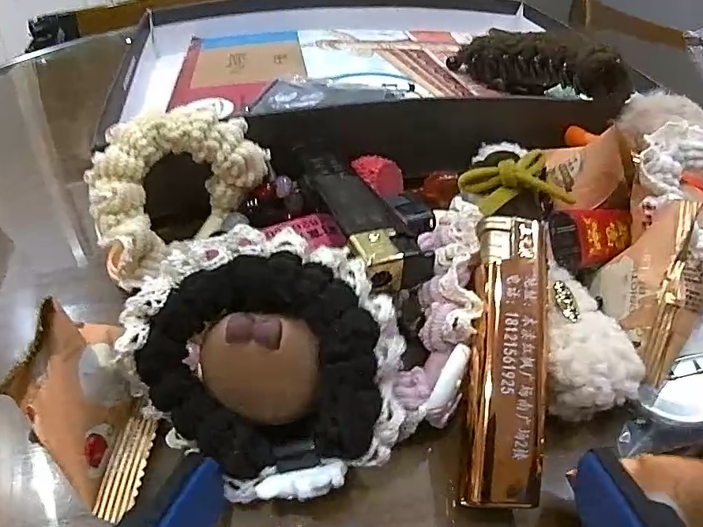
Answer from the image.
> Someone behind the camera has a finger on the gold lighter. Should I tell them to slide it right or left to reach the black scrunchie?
Left
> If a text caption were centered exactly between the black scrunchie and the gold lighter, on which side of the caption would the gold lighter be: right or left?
Right
